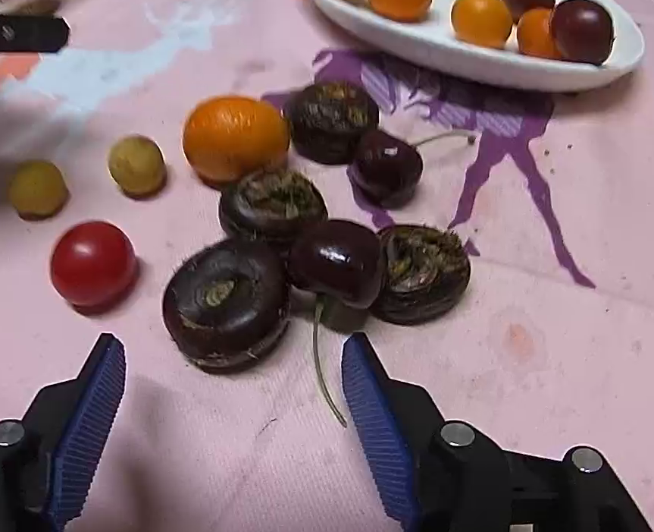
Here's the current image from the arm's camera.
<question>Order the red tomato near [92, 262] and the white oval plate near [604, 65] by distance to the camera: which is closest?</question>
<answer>The red tomato</answer>
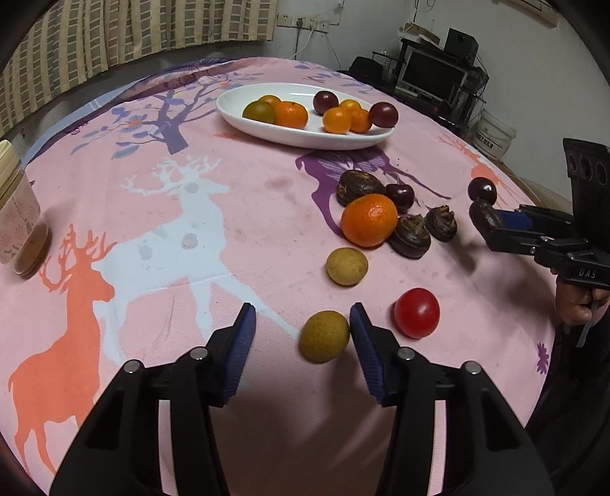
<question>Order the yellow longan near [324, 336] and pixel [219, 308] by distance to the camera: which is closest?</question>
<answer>The yellow longan near [324, 336]</answer>
